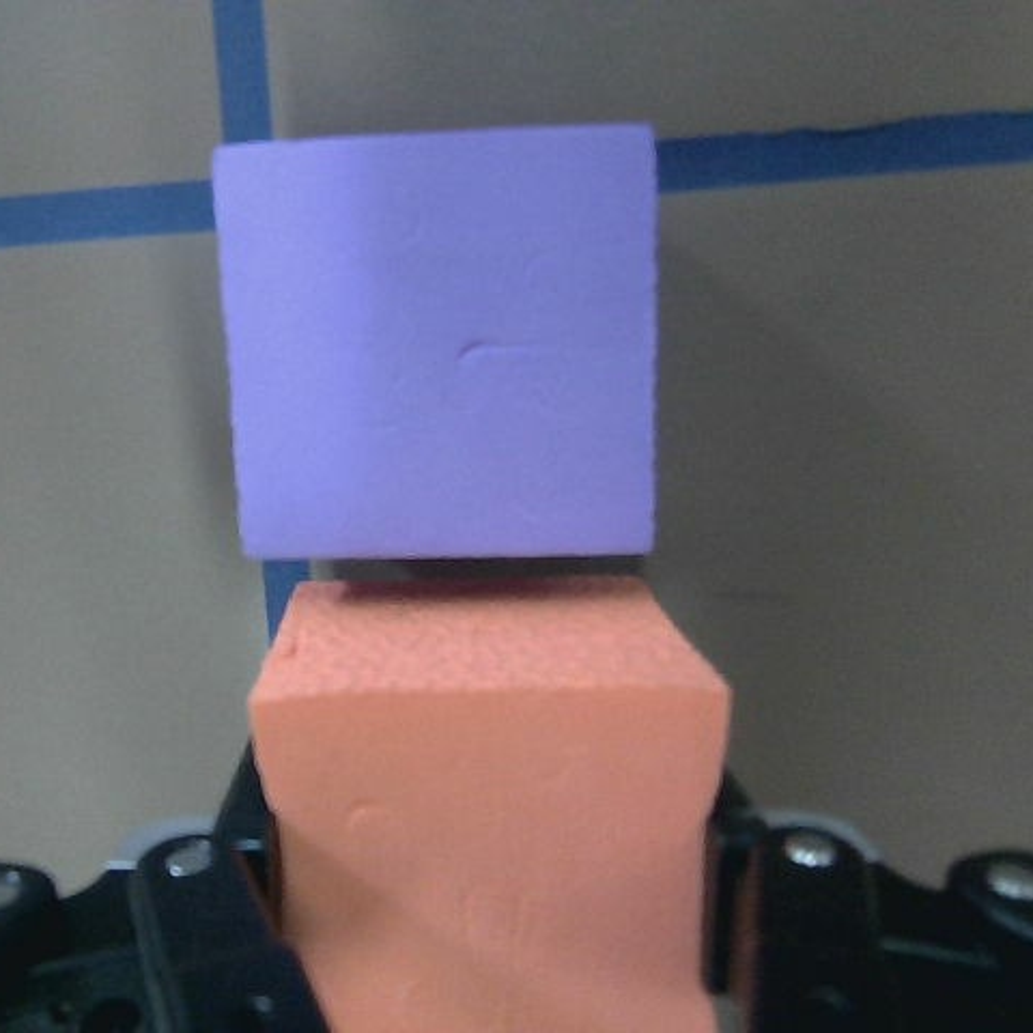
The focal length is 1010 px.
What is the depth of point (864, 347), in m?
0.193
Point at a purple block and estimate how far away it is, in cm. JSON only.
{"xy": [440, 343], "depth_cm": 13.9}
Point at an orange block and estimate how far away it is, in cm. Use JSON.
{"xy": [489, 784], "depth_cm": 12.6}
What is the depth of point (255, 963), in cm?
8.5
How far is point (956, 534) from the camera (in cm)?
19.9
